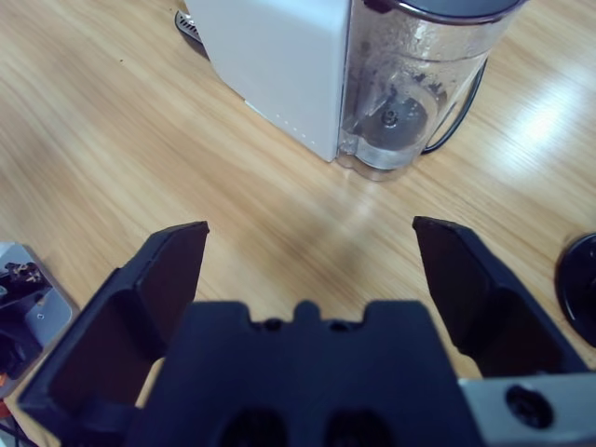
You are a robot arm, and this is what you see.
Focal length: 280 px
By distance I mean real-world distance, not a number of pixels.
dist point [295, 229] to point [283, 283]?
5.4 centimetres
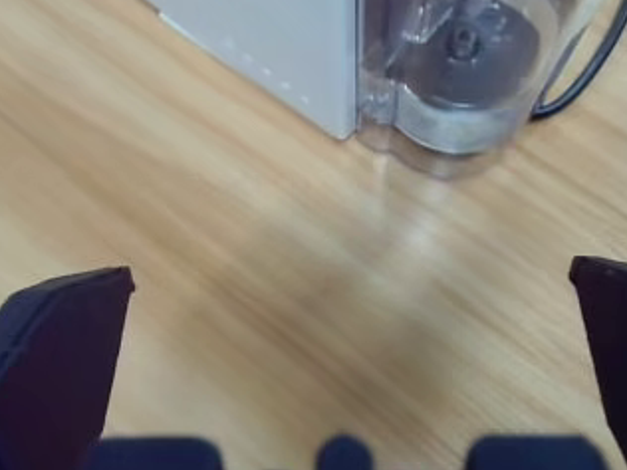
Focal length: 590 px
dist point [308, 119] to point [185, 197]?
7.3 centimetres
